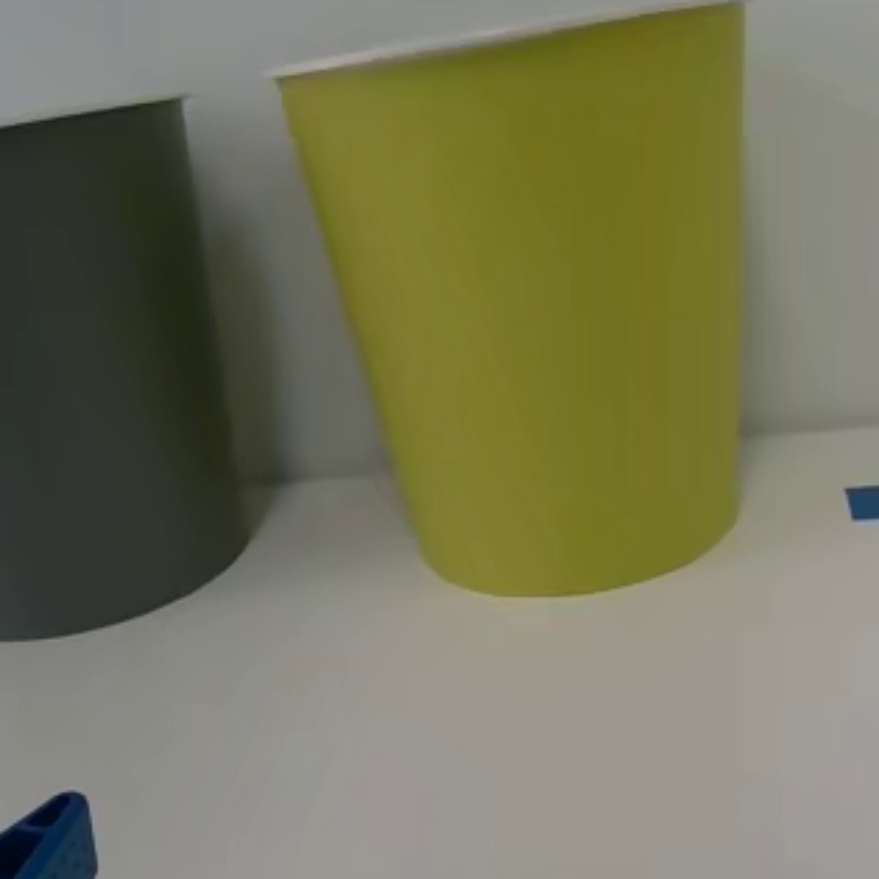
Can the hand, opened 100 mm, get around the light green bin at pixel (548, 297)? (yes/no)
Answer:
no
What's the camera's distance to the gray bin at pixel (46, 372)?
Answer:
It's roughly 477 mm from the lens.
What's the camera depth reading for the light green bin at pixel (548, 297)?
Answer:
Depth: 427 mm.
